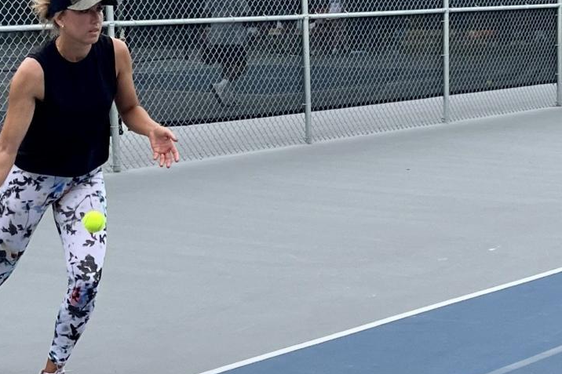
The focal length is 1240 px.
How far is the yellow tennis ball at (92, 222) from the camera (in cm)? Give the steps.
Edges: (81, 222), (106, 222)
Physical size ≈ 9.7 cm
Apparent size = 106 - 81 = 25 px
Depth = focal length × physical size / apparent size = 1240 × 9.7 / 25 = 481.1 cm
